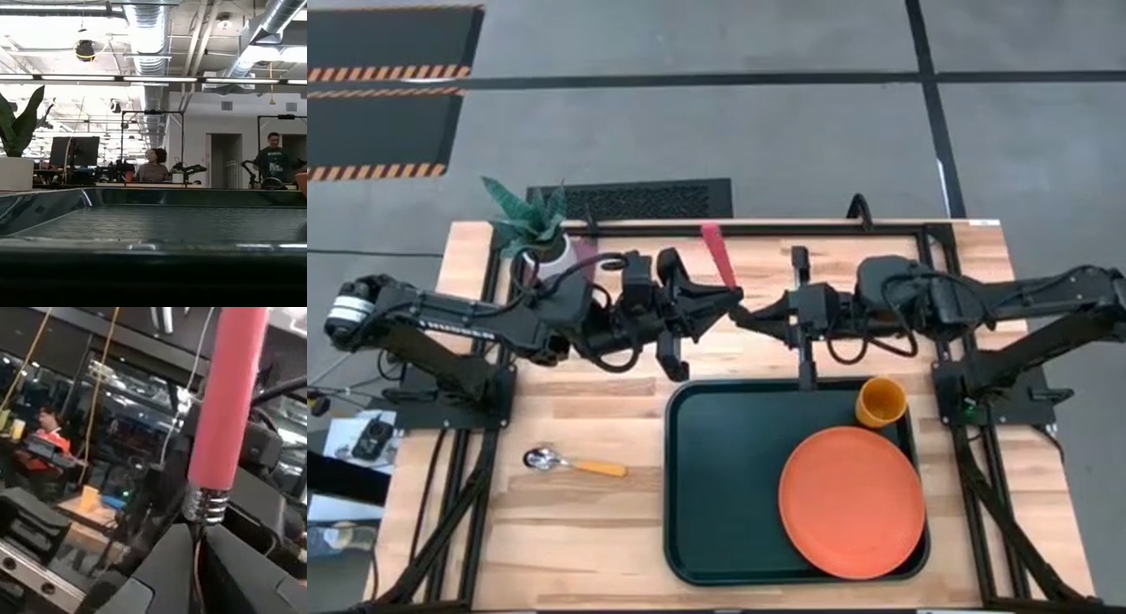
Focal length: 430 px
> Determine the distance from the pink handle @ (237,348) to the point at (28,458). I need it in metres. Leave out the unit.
3.99
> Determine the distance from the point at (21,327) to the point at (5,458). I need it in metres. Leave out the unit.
1.55
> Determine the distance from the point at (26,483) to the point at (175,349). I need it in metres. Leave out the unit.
2.19
